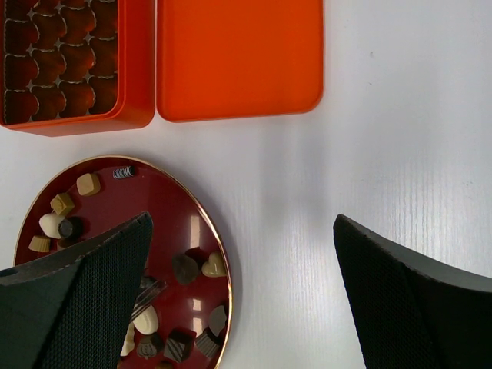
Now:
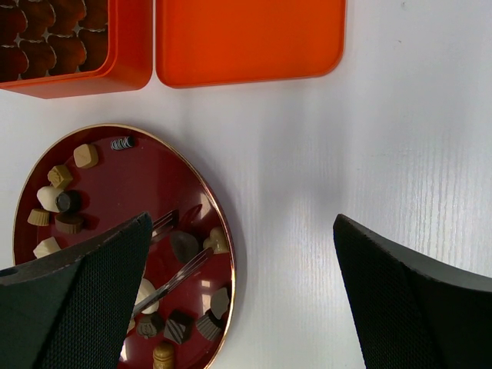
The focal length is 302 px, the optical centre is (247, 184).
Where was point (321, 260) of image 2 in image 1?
[310, 276]
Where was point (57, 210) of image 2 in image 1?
[59, 236]
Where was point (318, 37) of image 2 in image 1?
[301, 79]
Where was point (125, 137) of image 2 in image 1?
[127, 167]
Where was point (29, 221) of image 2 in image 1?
[30, 247]
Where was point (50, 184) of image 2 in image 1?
[52, 212]
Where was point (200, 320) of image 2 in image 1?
[198, 338]
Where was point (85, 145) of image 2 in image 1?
[88, 174]
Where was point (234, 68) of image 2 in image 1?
[227, 105]
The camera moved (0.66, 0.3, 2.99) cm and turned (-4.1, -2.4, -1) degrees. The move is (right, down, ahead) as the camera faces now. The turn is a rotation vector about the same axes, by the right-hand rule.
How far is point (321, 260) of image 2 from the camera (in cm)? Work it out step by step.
Same point in image 1: (310, 276)
Lens distortion: small
Without the rotation = (310, 276) rotated by (4.1, 2.4, 1) degrees = (321, 255)
Parallax in y = 255 - 260 = -5 px, too small to triangulate
Depth: about 27.0 cm
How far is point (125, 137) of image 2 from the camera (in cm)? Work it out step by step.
Same point in image 1: (127, 167)
Lens distortion: small
Without the rotation = (127, 167) rotated by (4.1, 2.4, 1) degrees = (141, 144)
Parallax in x = 141 - 125 = 16 px
Pixels from centre = 141 - 247 = -106 px
Depth = (focal length * move right - pixels from centre * move ahead) / parallax = (302 * 0.66 - (-106) * 2.99) / 16 = (199.32 - (-316.94)) / 16 = 516.26 / 16 = 32.3 cm
